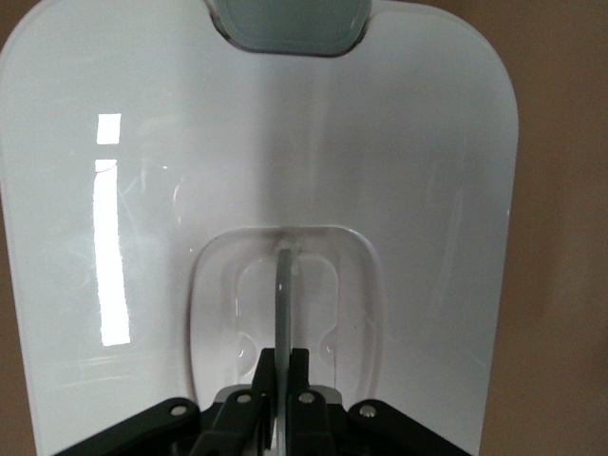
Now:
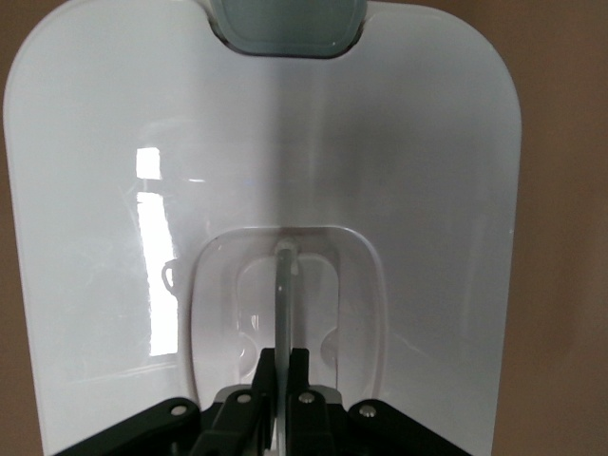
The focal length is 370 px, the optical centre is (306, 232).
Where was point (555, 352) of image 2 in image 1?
[529, 315]
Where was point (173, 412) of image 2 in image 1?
on the gripper
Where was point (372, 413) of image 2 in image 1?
on the gripper
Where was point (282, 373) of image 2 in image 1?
on the gripper
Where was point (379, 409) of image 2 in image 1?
on the gripper
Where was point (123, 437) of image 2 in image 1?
on the gripper
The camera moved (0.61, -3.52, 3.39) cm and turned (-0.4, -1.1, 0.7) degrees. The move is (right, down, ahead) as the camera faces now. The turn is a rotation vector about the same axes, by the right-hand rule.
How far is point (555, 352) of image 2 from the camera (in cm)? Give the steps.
Match in image 1: (529, 315)
Lens distortion: small
Without the rotation = (529, 315) rotated by (0.4, 1.1, -0.7) degrees = (539, 310)
Shift in y = 310 - 352 = -42 px
Pixels from centre = 310 - 232 = 78 px
Depth = (focal length * move down - pixels from centre * move ahead) / shift = (370 * (-3.52) - 78 * 3.39) / (-42) = (-1302.4 - 264.42) / (-42) = -1566.82 / (-42) = 37.3 cm
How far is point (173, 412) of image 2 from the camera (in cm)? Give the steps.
Match in image 1: it moves with the camera, so can't triangulate
Depth by eye ~ 10.8 cm
